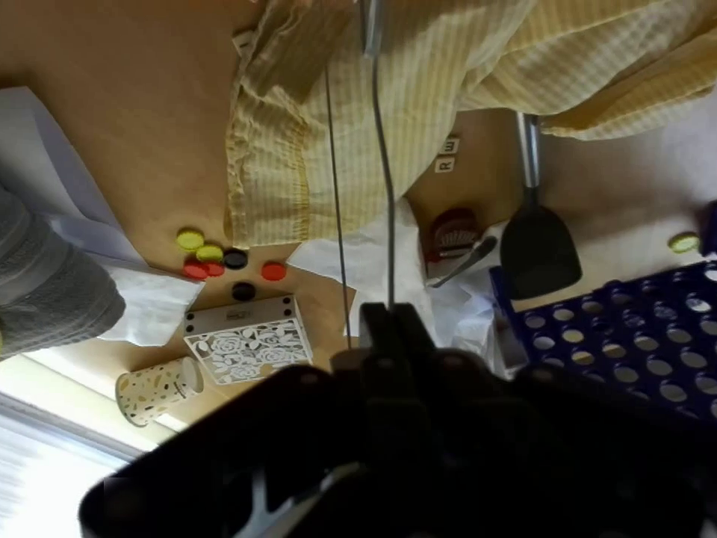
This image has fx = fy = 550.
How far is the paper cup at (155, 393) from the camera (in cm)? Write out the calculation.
Actual size ≈ 12.6 cm
Edges: (117, 404), (202, 381)
Size in pixels = sqrt((202 - 117)^2 + (404 - 381)^2) = 88 px
Distance = focal length * actual size / size in pixels = 550 * 12.6 / 88 = 78.8 cm
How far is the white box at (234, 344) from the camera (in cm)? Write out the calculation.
Actual size ≈ 15.7 cm
Edges: (190, 352), (304, 332)
Size in pixels = sqrt((304 - 190)^2 + (352 - 332)^2) = 116 px
Distance = focal length * actual size / size in pixels = 550 * 15.7 / 116 = 74.4 cm
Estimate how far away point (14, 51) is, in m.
0.449
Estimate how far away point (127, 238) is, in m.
0.625
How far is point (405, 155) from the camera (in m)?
0.476
